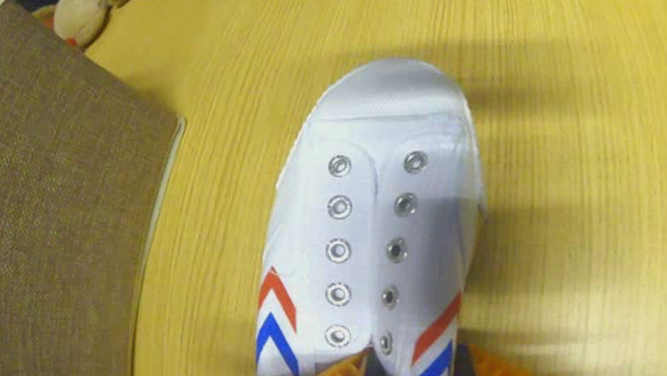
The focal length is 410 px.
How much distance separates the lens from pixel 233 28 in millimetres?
301

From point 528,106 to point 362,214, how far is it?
0.373 feet

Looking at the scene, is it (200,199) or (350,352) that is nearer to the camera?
(350,352)

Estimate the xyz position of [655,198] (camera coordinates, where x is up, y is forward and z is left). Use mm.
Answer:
(-6, 145, -146)

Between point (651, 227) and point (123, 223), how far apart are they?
0.941ft

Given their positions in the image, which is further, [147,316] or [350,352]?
[147,316]

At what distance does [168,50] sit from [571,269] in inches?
13.98

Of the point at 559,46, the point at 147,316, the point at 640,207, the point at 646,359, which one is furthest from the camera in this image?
the point at 147,316

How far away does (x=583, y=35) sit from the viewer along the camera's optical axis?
0.188m

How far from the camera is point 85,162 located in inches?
7.88

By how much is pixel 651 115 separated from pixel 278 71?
0.745 ft

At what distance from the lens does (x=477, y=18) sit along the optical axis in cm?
21.9

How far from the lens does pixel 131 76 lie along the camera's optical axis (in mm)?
335

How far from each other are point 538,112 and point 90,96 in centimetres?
24.4

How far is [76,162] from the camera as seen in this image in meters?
0.194

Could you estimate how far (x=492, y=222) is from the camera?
0.176 m

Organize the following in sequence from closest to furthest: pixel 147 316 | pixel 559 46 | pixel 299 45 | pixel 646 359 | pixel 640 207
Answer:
pixel 646 359, pixel 640 207, pixel 559 46, pixel 147 316, pixel 299 45

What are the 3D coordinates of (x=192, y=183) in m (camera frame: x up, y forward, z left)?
(0.003, 0.255, 0.092)

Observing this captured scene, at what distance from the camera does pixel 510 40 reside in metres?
0.205

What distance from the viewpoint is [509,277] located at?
0.539ft

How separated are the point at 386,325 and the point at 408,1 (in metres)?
0.228

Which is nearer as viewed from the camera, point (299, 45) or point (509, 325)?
point (509, 325)

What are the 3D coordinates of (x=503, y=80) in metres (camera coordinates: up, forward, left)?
(0.067, 0.198, -0.089)
